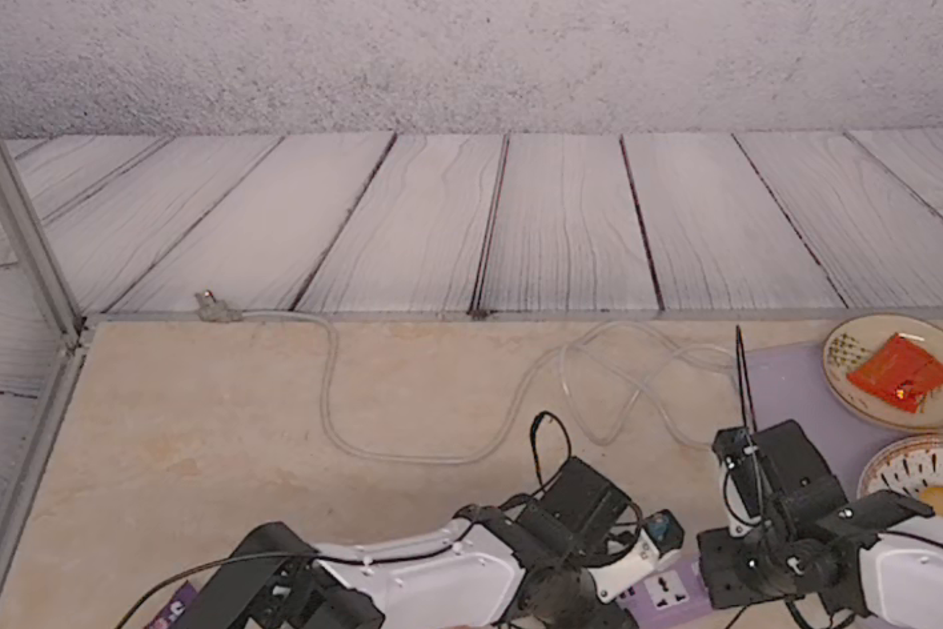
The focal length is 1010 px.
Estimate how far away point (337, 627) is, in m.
0.525
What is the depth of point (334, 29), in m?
0.994
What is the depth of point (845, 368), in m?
1.163
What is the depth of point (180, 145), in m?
1.089
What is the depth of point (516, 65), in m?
1.021
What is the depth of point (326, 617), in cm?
52.8
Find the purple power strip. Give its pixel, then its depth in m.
(677, 592), 0.953 m
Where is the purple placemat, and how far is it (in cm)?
(790, 381), 116.2 cm
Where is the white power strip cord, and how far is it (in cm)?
(602, 344), 122.0 cm
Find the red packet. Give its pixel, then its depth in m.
(905, 368), 1.147 m
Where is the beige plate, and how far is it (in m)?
(849, 347), 1.183 m
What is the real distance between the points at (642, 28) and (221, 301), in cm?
60.3
